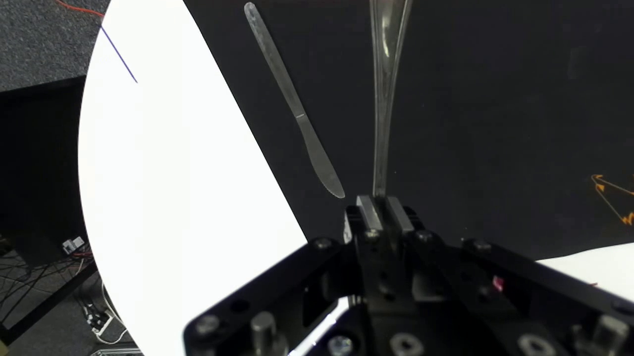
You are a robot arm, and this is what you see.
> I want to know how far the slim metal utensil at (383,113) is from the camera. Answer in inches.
6.6 in
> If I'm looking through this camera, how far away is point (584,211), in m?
0.337 m
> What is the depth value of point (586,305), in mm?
92 mm
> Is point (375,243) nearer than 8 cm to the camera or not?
no
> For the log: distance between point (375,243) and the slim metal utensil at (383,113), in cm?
7.0 cm
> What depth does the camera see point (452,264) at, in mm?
104 mm
